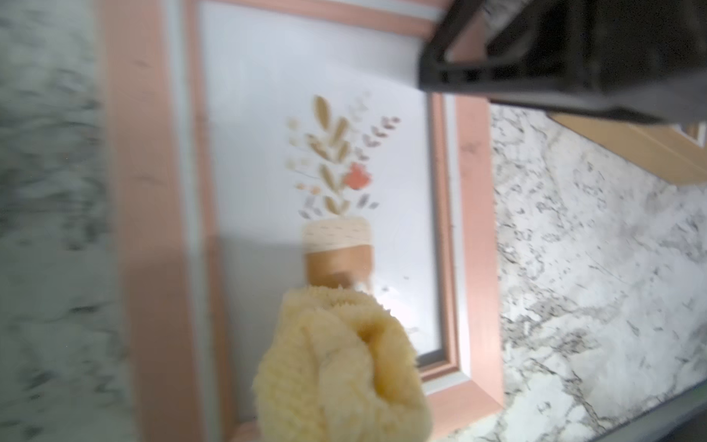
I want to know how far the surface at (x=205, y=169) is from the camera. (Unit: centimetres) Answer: From the look of it, the surface at (x=205, y=169) is 9.4 cm from the camera.
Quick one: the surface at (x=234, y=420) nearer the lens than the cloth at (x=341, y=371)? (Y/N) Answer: N.
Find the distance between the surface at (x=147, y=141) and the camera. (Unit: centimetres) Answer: The camera sees the surface at (x=147, y=141) at a depth of 8.8 cm.
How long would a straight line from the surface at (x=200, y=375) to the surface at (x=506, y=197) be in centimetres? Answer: The distance separating the surface at (x=200, y=375) and the surface at (x=506, y=197) is roughly 16.7 cm.
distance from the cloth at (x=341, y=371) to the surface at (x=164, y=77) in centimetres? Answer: As the crow flies, the cloth at (x=341, y=371) to the surface at (x=164, y=77) is 10.1 cm.
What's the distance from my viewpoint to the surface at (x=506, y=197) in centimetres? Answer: From the lens, the surface at (x=506, y=197) is about 14.8 cm away.
